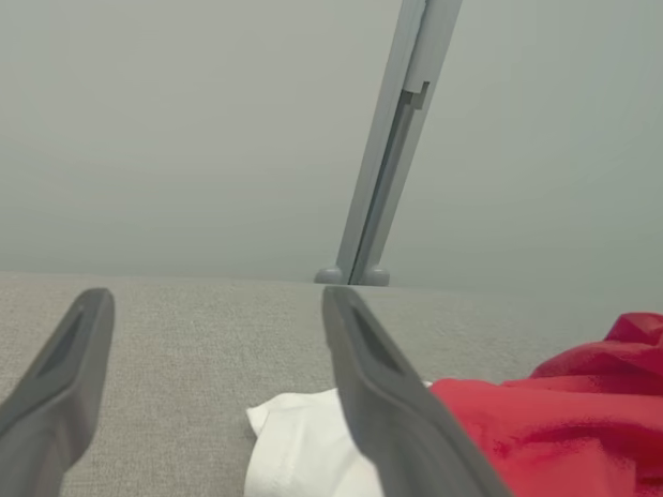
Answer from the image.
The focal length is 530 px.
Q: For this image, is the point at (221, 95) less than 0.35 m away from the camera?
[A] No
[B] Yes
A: A
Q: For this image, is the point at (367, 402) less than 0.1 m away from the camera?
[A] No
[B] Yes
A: B
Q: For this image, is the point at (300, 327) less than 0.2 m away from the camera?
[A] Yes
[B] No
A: B
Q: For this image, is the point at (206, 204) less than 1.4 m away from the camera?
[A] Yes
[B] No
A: A
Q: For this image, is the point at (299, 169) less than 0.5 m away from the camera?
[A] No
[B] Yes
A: A
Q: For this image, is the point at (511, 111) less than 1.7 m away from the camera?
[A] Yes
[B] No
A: A
